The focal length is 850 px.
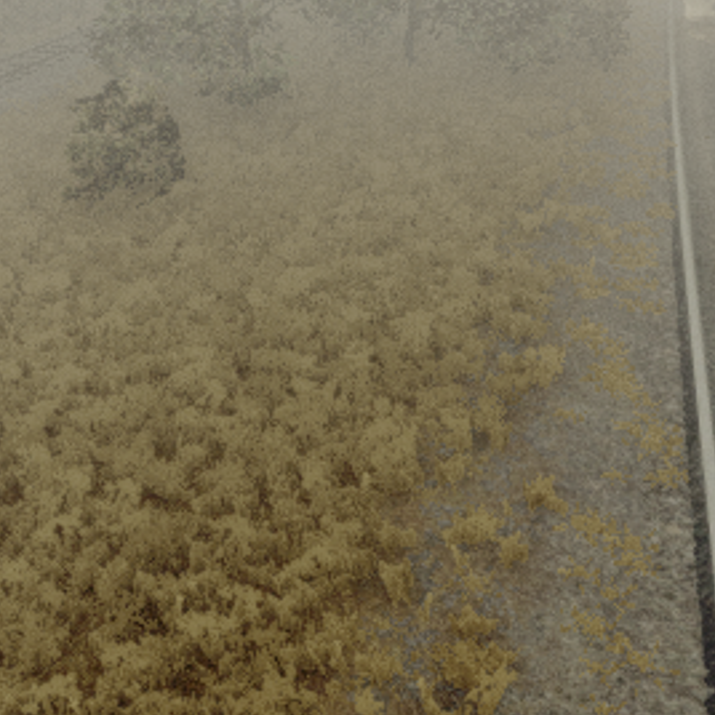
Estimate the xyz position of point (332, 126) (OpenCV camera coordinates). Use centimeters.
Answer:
(-73, -667, 2352)

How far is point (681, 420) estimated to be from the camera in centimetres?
1290

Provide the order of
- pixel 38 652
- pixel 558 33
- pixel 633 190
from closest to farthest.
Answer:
pixel 38 652 → pixel 633 190 → pixel 558 33

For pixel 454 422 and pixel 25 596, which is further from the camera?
pixel 454 422

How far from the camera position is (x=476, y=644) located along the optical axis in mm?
9903

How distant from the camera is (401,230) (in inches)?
727

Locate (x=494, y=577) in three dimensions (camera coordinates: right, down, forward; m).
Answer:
(1.57, 2.41, 10.64)

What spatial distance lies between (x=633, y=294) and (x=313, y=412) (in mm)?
6906

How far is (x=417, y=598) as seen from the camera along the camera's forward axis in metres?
10.4

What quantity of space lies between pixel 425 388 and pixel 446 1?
20411 millimetres

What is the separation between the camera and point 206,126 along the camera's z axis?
24552 mm

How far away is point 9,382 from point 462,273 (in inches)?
322

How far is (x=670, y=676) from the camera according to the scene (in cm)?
956

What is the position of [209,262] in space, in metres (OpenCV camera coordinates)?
(-2.92, -1.96, 16.60)

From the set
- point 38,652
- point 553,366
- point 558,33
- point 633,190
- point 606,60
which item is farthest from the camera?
point 606,60

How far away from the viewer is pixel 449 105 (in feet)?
83.9

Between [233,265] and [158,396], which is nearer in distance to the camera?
[158,396]

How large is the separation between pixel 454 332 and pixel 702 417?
398 centimetres

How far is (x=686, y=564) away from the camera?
10719mm

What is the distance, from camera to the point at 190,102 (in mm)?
26301

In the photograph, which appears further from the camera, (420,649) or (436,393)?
(436,393)

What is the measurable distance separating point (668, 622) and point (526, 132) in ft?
55.9
